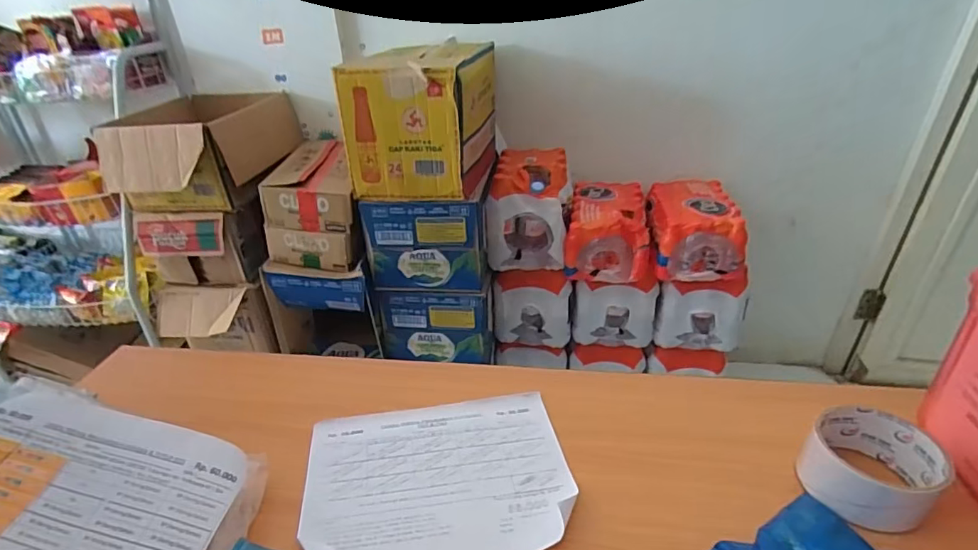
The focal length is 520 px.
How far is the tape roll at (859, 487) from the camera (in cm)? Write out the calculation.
Opposite edges: (813, 423), (933, 507)
Real span ≈ 10.9 cm
Span in the image = √((933 − 813)² + (507 − 423)²) = 146 px
Depth = focal length × real span / span in the image = 520 × 10.9 / 146 = 38.8 cm
